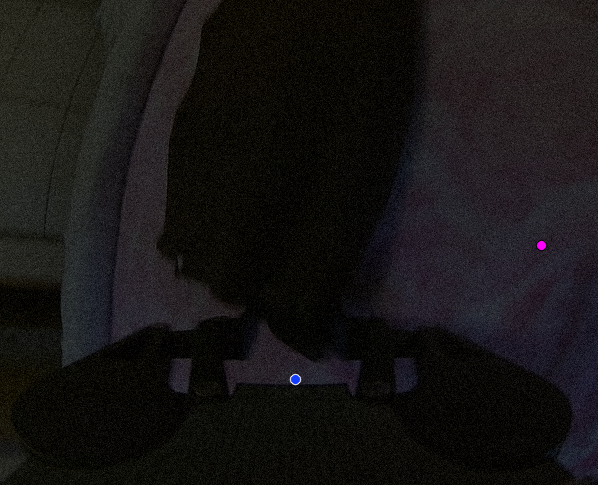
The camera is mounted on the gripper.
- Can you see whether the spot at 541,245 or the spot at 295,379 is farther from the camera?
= spot at 295,379
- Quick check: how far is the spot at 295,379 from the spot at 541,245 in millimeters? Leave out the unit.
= 150
